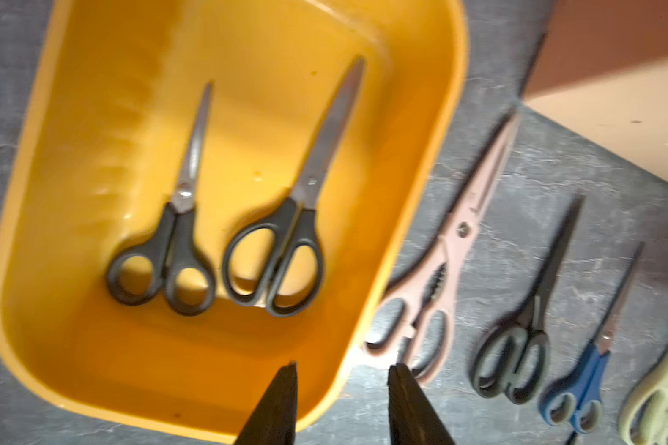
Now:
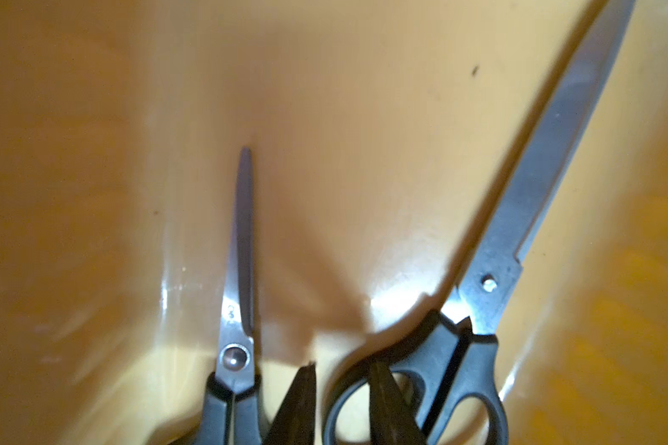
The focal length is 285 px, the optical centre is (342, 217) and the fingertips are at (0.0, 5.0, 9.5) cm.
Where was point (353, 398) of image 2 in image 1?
[243, 242]
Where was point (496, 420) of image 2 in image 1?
[316, 262]
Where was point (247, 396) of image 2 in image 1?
[188, 213]
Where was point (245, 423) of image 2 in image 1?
[182, 231]
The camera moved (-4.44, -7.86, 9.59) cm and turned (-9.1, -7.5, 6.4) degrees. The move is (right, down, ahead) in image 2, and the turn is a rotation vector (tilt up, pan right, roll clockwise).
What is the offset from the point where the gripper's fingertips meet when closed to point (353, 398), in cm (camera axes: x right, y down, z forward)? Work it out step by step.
Match in image 1: (243, 242)
Lens distortion: small
Corrected for the turn = (243, 242) rotated by (9.1, 7.5, -6.4) degrees = (284, 205)
Parallax in y = 205 - 398 = -193 px
Pixels from centre = 205 - 217 = -12 px
Depth = (focal length * move down - pixels from centre * move ahead) / parallax = (285 * (-7.86) - (-12) * 9.59) / (-193) = (-2240.1 - (-115.08)) / (-193) = -2125.02 / (-193) = 11.0 cm
Right of the camera ~ 0.4 cm
Down from the camera ~ 6.6 cm
From the fingertips = (right, down, depth) - fingertips = (0.4, 6.6, 11.0) - (0.0, 5.0, 9.5) = (0.4, 1.6, 1.5) cm
Would the fingertips close on that exact spot? no
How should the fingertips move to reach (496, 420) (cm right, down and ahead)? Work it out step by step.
Match in image 1: (316, 262)
Lens distortion: small
Corrected for the turn = (316, 262) rotated by (9.1, 7.5, -6.4) degrees = (356, 217)
Parallax in y = 217 - 420 = -203 px
Pixels from centre = 217 - 217 = 0 px
Depth = (focal length * move down - pixels from centre * move ahead) / parallax = (285 * (-7.86) - 0 * 9.59) / (-203) = (-2240.1 - 0) / (-203) = -2240.1 / (-203) = 11.0 cm
Right of the camera ~ 6.0 cm
Down from the camera ~ 7.4 cm
From the fingertips = (right, down, depth) - fingertips = (6.0, 7.4, 11.0) - (0.0, 5.0, 9.5) = (6.0, 2.4, 1.5) cm
Would the fingertips close on that exact spot? no
